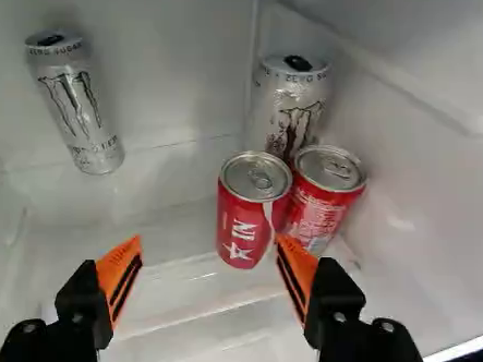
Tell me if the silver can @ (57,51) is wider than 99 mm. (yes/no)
No.
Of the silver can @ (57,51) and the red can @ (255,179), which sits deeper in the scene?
The silver can.
